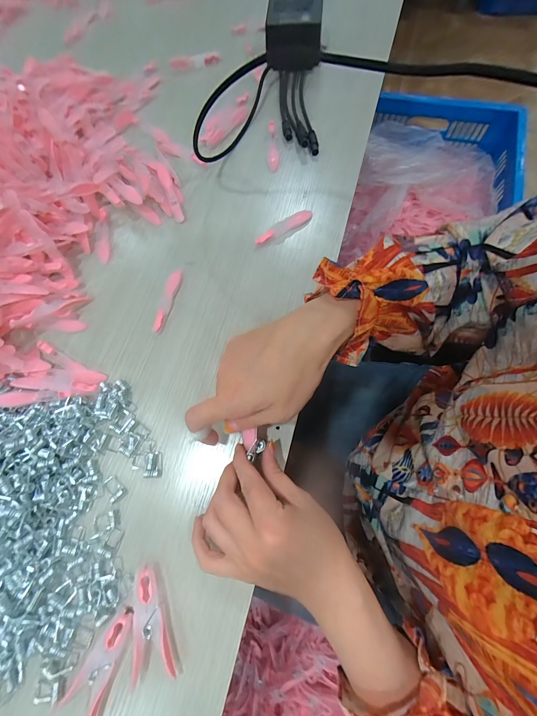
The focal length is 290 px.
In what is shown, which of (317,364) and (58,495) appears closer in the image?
(317,364)

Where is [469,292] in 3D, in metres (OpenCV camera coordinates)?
(0.184, -0.060, 0.271)

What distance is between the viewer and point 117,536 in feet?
0.852

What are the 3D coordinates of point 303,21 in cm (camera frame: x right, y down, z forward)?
(4.6, -43.9, 39.0)

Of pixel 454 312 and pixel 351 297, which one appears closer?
pixel 351 297

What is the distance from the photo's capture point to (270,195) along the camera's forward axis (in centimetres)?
36.8

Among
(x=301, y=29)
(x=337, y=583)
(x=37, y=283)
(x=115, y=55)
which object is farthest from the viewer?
(x=115, y=55)

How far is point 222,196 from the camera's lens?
14.51 inches

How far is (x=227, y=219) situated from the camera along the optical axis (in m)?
0.357

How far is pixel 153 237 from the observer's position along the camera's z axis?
1.177 feet

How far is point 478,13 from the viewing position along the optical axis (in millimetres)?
1506

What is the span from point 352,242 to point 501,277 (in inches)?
26.31

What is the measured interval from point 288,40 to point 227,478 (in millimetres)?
552

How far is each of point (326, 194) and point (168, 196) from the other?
193 mm

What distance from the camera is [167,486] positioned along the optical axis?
0.272 metres

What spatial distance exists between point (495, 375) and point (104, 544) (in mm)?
366

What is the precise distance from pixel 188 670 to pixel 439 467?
259 millimetres

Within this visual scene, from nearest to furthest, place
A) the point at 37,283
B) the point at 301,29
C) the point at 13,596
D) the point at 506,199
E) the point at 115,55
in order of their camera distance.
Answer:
the point at 13,596
the point at 37,283
the point at 301,29
the point at 115,55
the point at 506,199

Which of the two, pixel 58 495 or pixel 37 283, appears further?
pixel 37 283

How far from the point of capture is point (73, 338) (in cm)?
32.2

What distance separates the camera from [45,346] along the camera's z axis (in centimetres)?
31.5

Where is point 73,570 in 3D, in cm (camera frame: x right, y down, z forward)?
(-16.9, 18.4, 24.8)

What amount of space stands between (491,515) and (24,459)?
0.373 metres
